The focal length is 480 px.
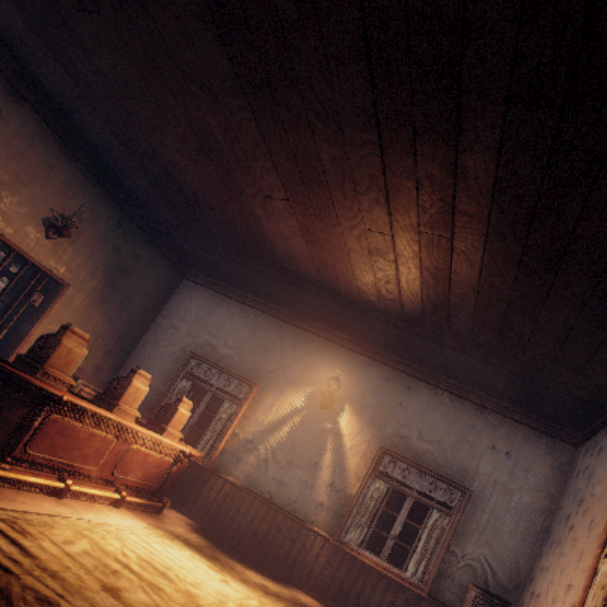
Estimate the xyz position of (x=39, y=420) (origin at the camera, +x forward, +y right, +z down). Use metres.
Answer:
(4.69, -2.48, 1.13)

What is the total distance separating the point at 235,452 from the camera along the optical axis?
8103 millimetres

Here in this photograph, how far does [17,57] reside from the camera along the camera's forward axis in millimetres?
6280

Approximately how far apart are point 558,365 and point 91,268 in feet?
23.4

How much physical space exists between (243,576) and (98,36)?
599cm

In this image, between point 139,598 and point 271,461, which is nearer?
point 139,598

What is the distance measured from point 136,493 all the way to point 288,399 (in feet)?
9.48

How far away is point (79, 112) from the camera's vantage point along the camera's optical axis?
21.7ft

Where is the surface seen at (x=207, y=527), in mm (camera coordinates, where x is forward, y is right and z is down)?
(7566, -1544, 3630)

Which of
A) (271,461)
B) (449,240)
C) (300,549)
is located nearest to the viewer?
(449,240)

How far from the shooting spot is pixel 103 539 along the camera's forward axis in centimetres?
435

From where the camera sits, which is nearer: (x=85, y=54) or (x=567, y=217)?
(x=567, y=217)

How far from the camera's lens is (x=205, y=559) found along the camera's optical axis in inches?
220

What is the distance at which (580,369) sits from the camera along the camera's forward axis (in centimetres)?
524

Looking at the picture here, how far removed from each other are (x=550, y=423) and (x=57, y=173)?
8059 mm

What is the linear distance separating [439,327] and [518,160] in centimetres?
320

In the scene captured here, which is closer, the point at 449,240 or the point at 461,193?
the point at 461,193

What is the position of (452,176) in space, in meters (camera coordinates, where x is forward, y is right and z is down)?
(3.89, 1.20, -0.99)

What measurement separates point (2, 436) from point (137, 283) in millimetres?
4995

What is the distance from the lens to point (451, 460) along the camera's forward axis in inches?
281

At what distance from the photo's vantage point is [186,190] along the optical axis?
6.92 metres

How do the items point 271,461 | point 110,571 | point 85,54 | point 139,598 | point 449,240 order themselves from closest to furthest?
point 139,598, point 110,571, point 449,240, point 85,54, point 271,461

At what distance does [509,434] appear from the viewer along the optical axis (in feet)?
23.3
